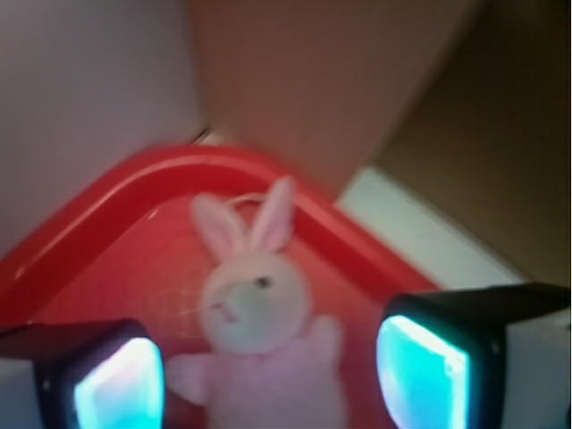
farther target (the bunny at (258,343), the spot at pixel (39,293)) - The spot at pixel (39,293)
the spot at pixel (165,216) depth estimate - 0.135 m
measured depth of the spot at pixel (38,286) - 0.112 m
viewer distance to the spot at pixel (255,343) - 0.093 m
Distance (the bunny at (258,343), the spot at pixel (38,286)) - 0.093 m
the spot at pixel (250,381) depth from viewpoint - 0.089 m
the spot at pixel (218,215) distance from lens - 0.122 m
